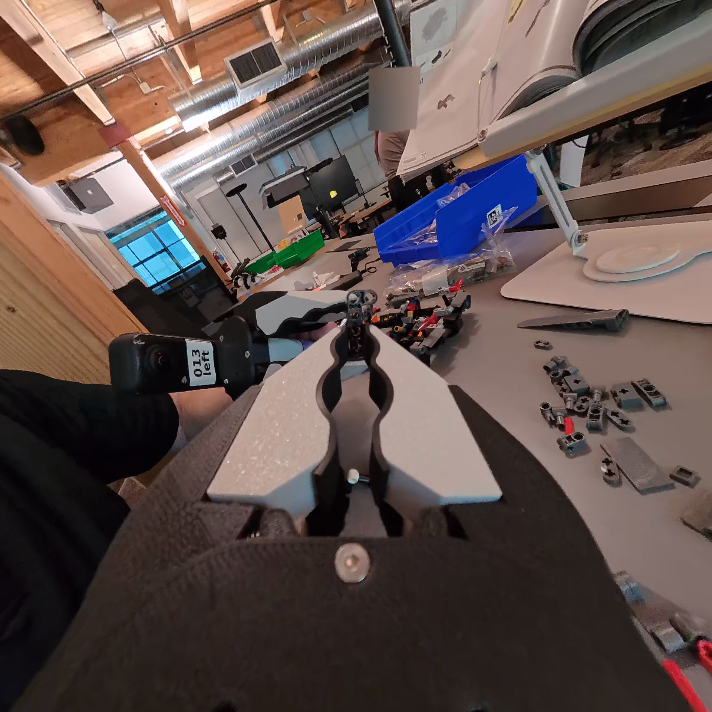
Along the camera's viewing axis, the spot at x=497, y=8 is 0.322 m out.
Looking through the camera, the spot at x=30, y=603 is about 0.203 m away.
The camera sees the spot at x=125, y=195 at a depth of 4.820 m.
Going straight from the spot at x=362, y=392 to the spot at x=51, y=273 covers 0.569 m.
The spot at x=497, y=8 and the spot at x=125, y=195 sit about 6.328 m from each other.
